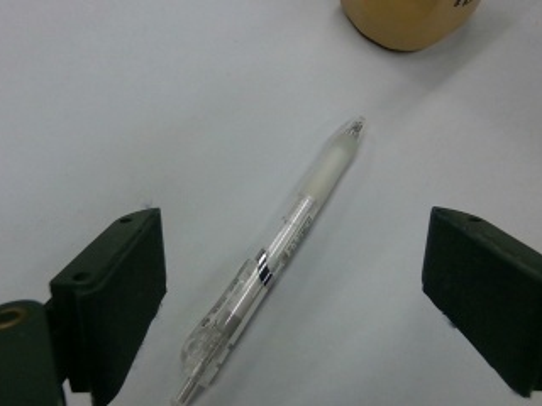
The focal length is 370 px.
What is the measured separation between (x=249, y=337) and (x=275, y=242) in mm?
40

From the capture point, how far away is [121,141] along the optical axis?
0.181m

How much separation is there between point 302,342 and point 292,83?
131 millimetres

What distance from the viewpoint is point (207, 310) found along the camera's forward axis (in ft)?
0.486

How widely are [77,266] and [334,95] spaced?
16.2cm

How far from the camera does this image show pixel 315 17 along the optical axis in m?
0.221

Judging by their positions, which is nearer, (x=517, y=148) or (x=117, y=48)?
(x=517, y=148)

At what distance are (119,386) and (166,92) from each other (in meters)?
0.157

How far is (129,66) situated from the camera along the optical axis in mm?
201

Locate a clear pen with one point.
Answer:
(280,254)

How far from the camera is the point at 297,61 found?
0.206 m

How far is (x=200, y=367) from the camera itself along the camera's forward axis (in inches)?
5.39

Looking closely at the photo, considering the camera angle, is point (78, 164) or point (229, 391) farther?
point (78, 164)

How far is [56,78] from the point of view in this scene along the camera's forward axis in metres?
0.196

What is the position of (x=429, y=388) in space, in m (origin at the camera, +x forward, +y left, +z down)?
(0.139, -0.060, 0.070)

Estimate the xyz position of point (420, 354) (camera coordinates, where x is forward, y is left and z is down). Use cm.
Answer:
(14.4, -5.9, 5.9)

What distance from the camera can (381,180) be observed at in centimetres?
17.6

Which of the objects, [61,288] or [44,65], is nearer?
[61,288]

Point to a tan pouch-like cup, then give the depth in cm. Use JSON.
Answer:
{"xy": [405, 21], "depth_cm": 18.9}
